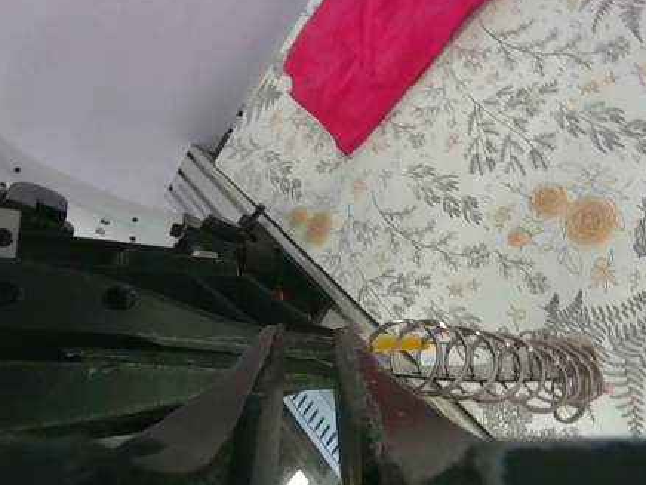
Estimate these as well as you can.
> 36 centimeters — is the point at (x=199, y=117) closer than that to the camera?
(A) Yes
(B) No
B
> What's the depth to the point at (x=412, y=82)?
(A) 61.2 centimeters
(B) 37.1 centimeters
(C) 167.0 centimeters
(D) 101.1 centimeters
A
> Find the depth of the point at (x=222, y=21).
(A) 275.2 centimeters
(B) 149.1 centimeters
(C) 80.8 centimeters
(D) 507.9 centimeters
C
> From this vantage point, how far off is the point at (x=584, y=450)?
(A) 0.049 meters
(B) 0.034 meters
B
